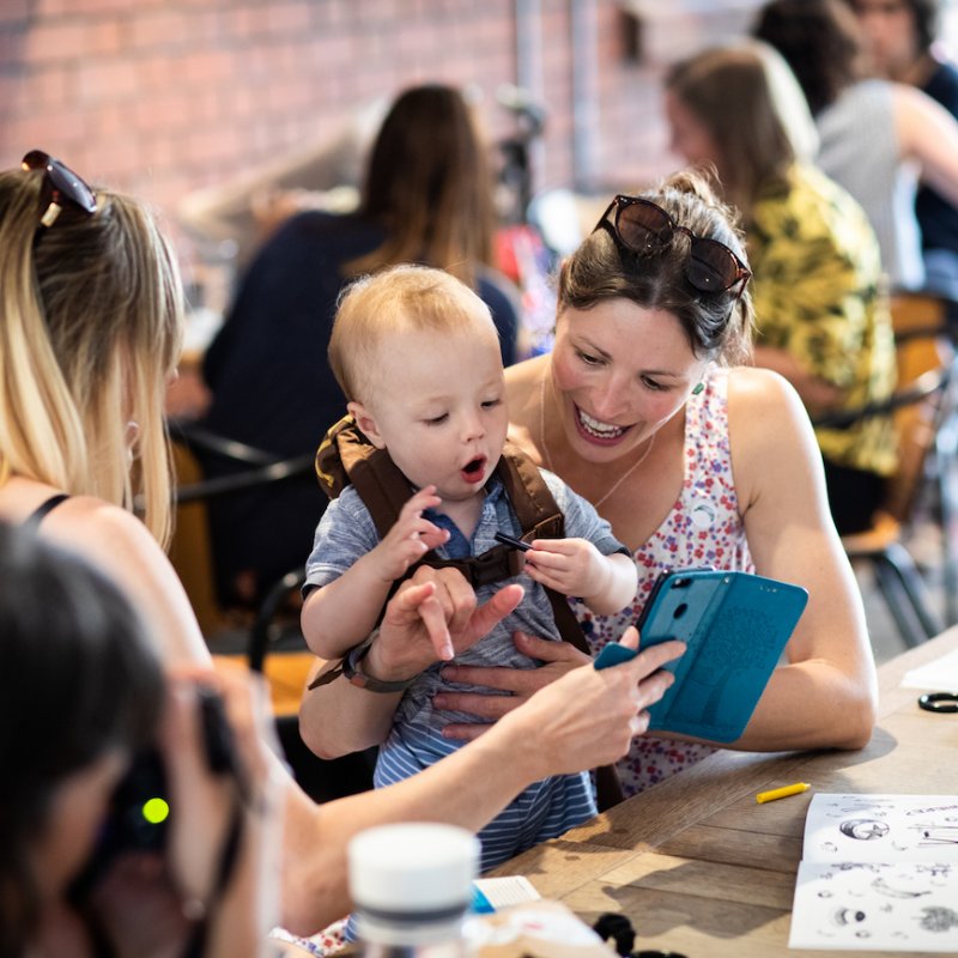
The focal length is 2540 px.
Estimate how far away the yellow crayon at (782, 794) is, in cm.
191.1
